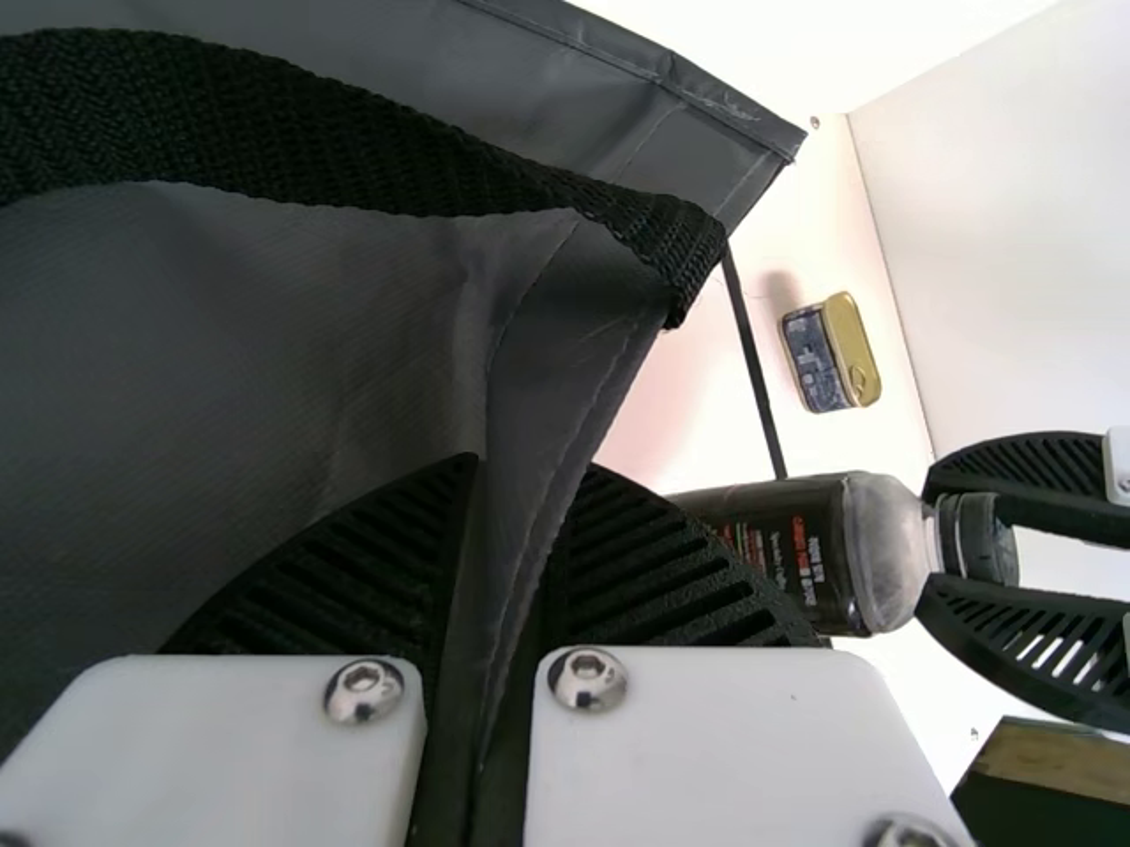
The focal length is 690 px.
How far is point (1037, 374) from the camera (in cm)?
65.3
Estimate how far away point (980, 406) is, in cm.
69.5
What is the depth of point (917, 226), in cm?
71.3
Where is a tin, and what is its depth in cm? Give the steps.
Position in the image: (832, 353)
Opposite edges: (813, 306), (847, 408)
Span in pixels = √((847 - 813)² + (408 - 306)²) = 108 px
Actual span ≈ 8.7 cm
Distance from the camera = focal length · actual span / span in pixels = 690 · 8.7 / 108 = 55.6 cm
